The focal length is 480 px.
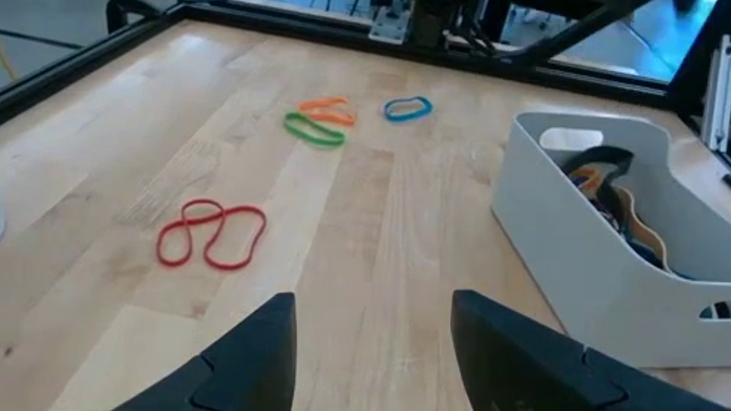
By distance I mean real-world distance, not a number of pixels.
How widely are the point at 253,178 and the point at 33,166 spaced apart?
17.3cm

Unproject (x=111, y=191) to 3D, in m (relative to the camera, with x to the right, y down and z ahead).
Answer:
(-0.193, -0.011, 0.349)

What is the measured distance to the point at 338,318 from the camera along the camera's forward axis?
0.291 m

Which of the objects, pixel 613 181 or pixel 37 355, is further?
pixel 613 181

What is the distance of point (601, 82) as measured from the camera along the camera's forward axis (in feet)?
2.313

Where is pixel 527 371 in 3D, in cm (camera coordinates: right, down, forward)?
(2.5, 2.6, 7.5)

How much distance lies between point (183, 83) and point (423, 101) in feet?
0.905

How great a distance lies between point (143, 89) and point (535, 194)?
40.0 cm

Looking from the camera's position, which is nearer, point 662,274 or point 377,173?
point 662,274

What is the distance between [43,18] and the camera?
2.728 meters

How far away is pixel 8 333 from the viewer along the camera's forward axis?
239 millimetres

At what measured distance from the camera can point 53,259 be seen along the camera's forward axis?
11.27 inches

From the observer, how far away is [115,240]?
1.015 feet

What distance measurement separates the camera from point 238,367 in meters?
0.068

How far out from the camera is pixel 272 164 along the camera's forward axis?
41.8 centimetres

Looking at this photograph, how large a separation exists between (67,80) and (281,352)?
0.515 m

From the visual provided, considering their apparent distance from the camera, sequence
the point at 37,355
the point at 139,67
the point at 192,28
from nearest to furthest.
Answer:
the point at 37,355 → the point at 139,67 → the point at 192,28
